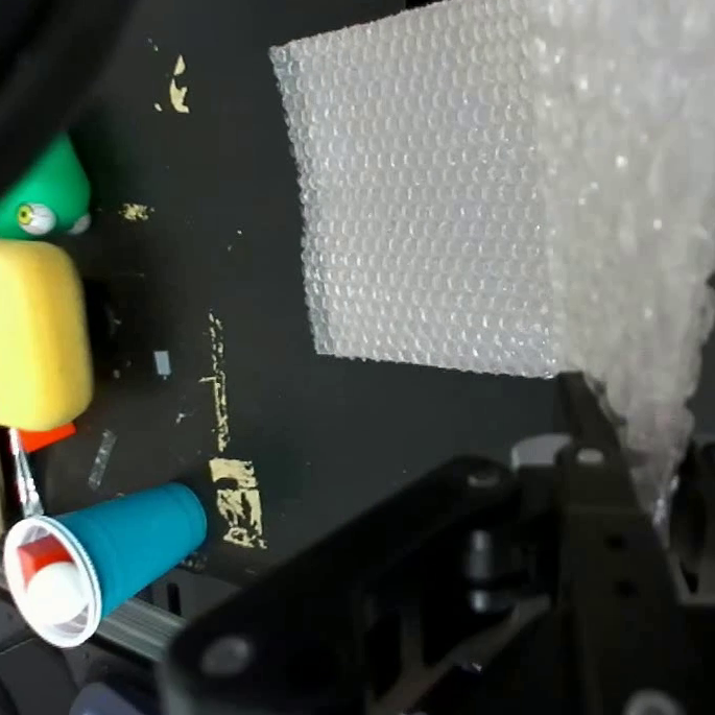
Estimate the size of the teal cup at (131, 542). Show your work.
Real size: about 9.8 cm
Opposite edges: (90, 562), (204, 510)
Size in pixels = sqrt((204 - 90)^2 + (562 - 510)^2) = 125 px
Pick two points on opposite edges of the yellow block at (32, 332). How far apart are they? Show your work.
Real size: about 14.9 cm
Opposite edges: (17, 240), (48, 429)
Size in pixels = sqrt((48 - 17)^2 + (429 - 240)^2) = 192 px
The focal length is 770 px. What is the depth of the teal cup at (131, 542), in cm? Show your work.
Distance = focal length * real size / size in pixels = 770 * 9.8 / 125 = 60.4 cm
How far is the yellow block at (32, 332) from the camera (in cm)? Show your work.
Distance = focal length * real size / size in pixels = 770 * 14.9 / 192 = 59.8 cm
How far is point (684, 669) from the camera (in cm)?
7.4
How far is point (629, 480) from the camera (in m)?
0.122
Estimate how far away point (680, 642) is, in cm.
7.8
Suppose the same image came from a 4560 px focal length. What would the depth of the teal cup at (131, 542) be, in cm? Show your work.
Distance = focal length * real size / size in pixels = 4560 * 9.8 / 125 = 357.5 cm
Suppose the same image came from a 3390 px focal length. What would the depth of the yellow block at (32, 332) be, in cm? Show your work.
Distance = focal length * real size / size in pixels = 3390 * 14.9 / 192 = 263.1 cm
